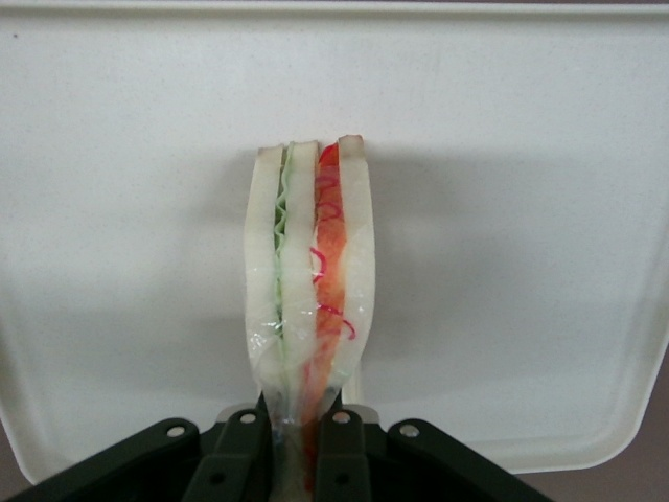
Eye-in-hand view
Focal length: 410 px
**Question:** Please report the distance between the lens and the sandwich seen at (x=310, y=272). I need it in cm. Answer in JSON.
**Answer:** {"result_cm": 13.1}

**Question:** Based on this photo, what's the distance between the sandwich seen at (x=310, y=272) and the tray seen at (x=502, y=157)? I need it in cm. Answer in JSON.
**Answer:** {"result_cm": 12.4}

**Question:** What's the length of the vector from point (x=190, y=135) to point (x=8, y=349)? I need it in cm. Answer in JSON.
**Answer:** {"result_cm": 15.4}

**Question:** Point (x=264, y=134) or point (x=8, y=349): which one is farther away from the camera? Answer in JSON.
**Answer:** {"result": "point (x=8, y=349)"}

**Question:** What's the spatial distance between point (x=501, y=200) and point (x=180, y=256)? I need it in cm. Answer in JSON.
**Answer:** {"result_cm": 16.6}

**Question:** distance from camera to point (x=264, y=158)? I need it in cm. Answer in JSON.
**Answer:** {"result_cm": 17.4}

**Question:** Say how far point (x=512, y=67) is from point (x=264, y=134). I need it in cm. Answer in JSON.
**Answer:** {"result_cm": 11.7}

